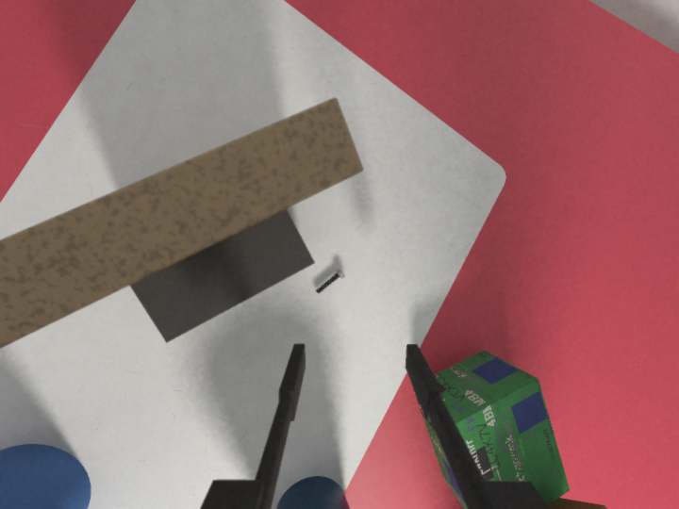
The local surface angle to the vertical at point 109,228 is 77 degrees.
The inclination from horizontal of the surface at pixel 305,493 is 83 degrees.
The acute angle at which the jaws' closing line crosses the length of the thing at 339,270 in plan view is 38 degrees.
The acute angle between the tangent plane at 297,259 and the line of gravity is 90 degrees.
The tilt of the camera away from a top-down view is 12 degrees.
